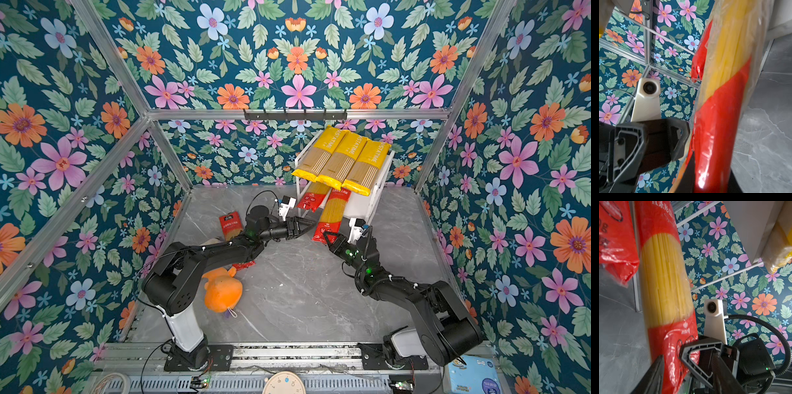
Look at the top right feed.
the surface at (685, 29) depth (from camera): 50 centimetres.
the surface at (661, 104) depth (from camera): 80 centimetres.
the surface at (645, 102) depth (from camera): 21 centimetres.
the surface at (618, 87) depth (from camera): 73 centimetres.
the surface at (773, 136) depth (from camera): 20 centimetres.
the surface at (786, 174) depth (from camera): 16 centimetres.
